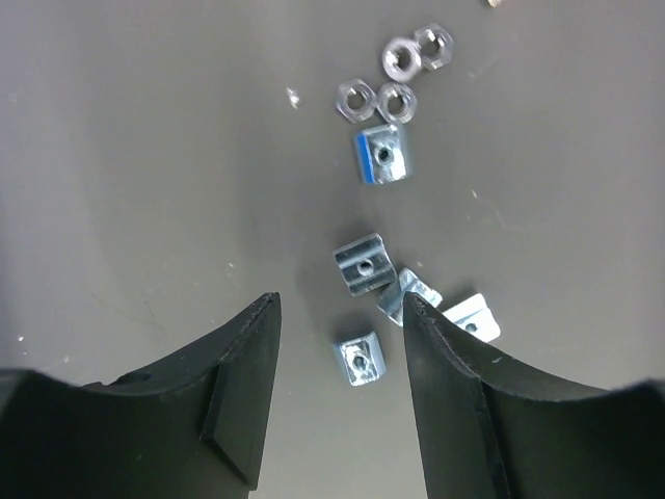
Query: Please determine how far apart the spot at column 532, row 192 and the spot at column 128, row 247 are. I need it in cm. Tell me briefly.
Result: I get 16.2 cm.
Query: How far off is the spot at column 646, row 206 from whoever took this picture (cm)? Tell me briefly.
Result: 15.6 cm or so.
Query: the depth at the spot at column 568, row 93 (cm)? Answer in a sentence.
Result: The camera is 14.8 cm from the spot at column 568, row 93.
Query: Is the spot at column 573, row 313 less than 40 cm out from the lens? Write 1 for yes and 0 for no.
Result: 1
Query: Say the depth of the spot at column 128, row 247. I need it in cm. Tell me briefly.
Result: It's 16.4 cm away.
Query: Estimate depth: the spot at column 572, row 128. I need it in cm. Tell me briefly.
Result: Somewhere near 15.0 cm.
